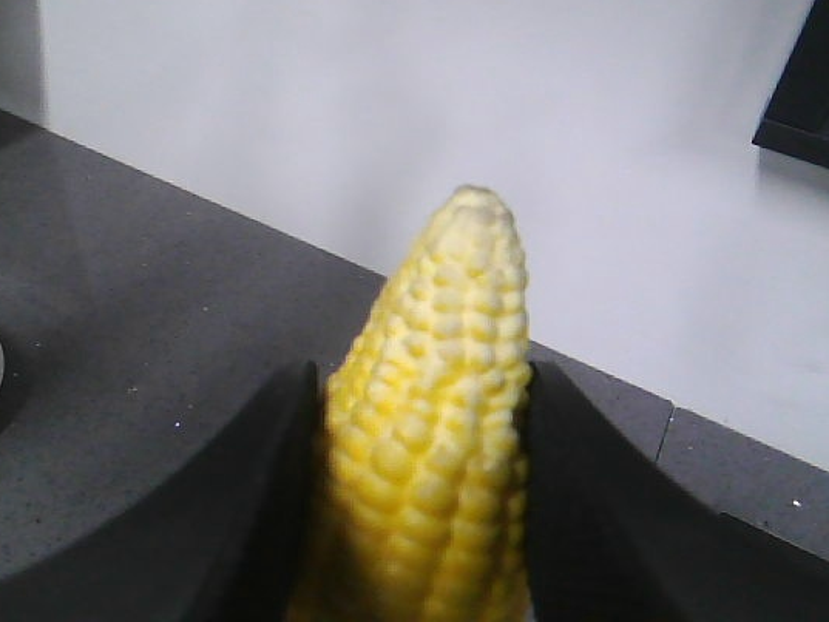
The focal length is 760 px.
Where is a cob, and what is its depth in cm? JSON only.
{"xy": [416, 540], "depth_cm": 9.8}
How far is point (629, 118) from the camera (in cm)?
64.6
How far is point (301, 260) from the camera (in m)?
0.87
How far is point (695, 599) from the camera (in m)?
0.06
